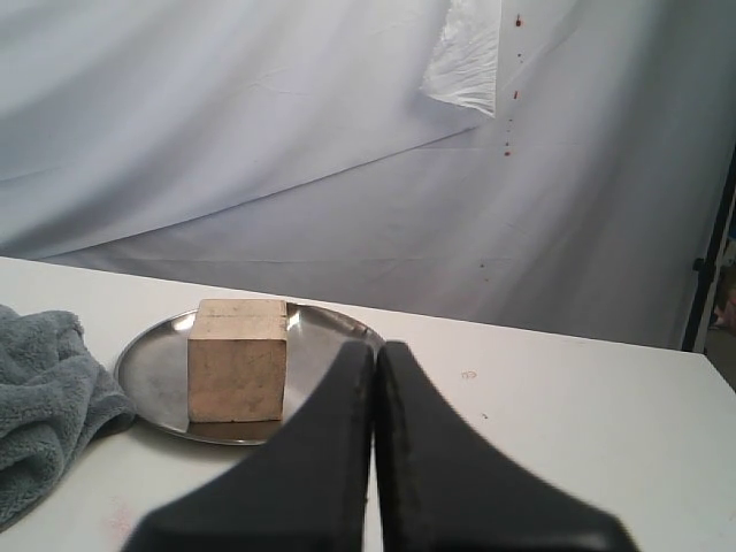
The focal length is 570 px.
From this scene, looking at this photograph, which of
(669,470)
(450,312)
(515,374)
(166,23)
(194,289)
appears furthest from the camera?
(450,312)

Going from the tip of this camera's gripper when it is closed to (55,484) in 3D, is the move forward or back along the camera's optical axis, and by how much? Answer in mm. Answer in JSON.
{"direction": "forward", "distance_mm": 268}

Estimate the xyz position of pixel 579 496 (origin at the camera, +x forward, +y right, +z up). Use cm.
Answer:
(44.1, 16.3, -18.7)

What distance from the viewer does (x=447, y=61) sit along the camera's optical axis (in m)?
1.11

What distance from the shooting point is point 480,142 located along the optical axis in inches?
46.84

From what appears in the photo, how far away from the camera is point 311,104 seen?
3.876 feet

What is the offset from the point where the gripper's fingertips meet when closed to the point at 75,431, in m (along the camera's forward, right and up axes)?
(0.284, -0.207, -0.093)

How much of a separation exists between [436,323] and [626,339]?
792mm

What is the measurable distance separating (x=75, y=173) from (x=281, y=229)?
0.46 m

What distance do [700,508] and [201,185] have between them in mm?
1080

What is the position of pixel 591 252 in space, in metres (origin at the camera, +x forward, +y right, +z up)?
(1.244, 0.491, 0.001)

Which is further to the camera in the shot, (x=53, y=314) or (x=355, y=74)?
(x=355, y=74)

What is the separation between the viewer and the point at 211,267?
52.14 inches

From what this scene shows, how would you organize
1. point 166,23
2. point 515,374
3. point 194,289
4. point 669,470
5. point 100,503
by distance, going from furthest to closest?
point 166,23 > point 194,289 > point 515,374 > point 669,470 > point 100,503

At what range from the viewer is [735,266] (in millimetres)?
1135

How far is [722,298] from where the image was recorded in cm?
117.6

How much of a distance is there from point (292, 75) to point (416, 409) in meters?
1.16

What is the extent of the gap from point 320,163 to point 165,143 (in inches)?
13.13

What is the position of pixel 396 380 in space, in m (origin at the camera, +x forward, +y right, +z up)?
(0.097, 0.005, -0.022)

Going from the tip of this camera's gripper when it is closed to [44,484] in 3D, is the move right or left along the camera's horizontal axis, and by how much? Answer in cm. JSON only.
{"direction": "left", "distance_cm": 21.6}

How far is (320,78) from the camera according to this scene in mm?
1163

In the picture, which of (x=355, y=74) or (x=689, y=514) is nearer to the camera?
(x=689, y=514)

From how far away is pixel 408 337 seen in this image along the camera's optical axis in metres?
0.66

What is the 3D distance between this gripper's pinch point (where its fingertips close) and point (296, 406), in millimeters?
409

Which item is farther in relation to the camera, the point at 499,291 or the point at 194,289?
the point at 499,291

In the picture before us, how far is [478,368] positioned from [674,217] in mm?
822

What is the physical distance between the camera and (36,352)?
457mm
